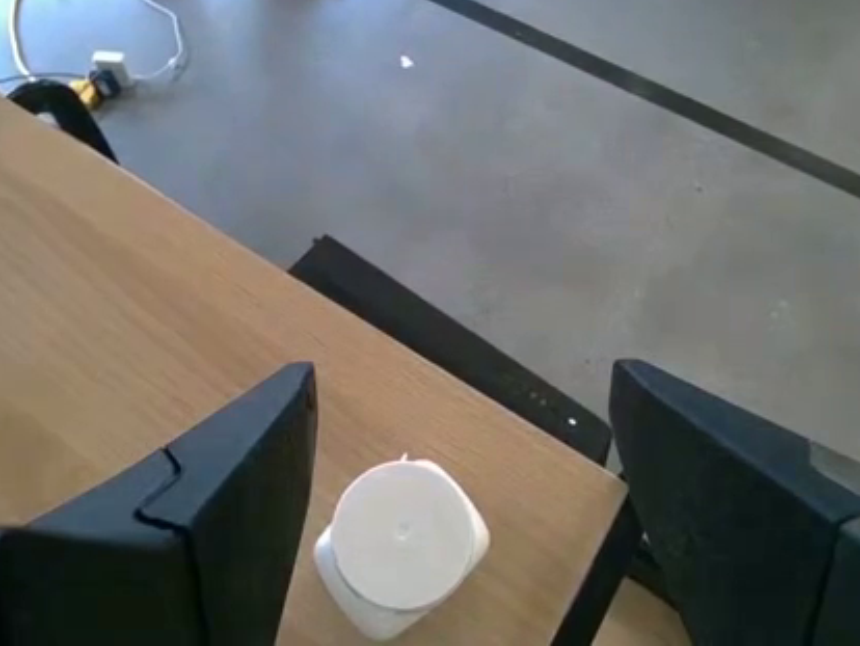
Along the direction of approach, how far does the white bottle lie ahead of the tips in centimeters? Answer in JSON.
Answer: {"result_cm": 4.8}
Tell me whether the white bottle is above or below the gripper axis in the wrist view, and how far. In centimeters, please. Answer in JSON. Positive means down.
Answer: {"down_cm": 7.5}
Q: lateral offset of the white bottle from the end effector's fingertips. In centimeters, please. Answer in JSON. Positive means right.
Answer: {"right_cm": -1.3}
